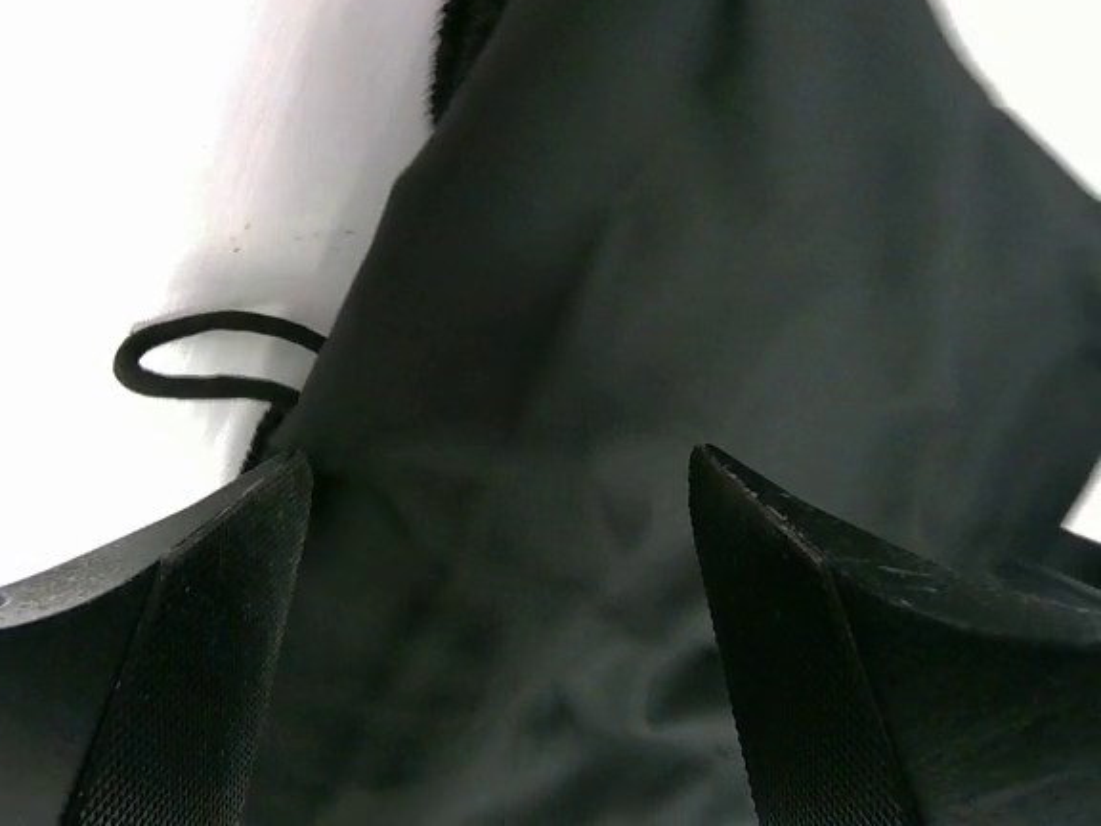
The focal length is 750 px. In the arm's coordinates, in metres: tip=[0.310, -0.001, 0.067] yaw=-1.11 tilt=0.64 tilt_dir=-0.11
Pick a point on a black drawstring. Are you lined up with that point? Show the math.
Black drawstring: at (142, 381)
Where the gripper would land if lowered straight down: (442, 404)
Gap right in the image ~ -0.066 m
Gap up in the image ~ 0.006 m
Image right, in the arm's axes = (cos(yaw), sin(yaw)) = (cos(-1.11), sin(-1.11)) = (0.445, -0.896)
Image up, in the arm's axes = (-sin(yaw), cos(yaw)) = (0.896, 0.445)
Move = gap right * image right + gap up * image up = -0.066 * (0.445, -0.896) + 0.006 * (0.896, 0.445) = (-0.024, 0.062) m
New position = tip + move = (0.310, -0.001) + (-0.024, 0.062) = (0.286, 0.061) m
Length of the move = sqrt((-0.024)**2 + 0.062**2) = 0.066 m
Lined up (within 0.02 m)? 0.066 >= 0.02, so no
